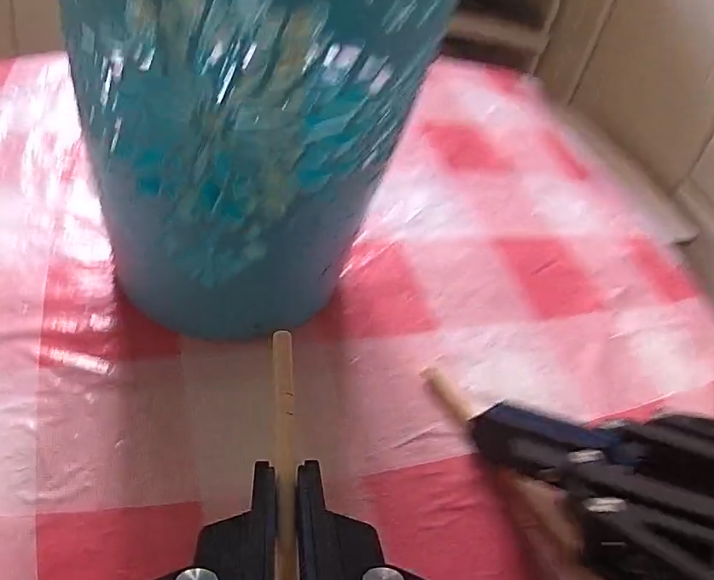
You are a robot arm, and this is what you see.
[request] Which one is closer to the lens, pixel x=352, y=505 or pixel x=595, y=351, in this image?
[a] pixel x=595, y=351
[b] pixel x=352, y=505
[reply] [b] pixel x=352, y=505
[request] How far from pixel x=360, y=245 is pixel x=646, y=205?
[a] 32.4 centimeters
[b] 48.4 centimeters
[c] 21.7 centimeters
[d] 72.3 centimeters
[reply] [d] 72.3 centimeters
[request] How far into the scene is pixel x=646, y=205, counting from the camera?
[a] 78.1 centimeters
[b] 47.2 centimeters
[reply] [a] 78.1 centimeters
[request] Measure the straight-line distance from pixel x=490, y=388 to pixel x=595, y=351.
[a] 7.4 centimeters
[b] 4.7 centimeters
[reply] [a] 7.4 centimeters
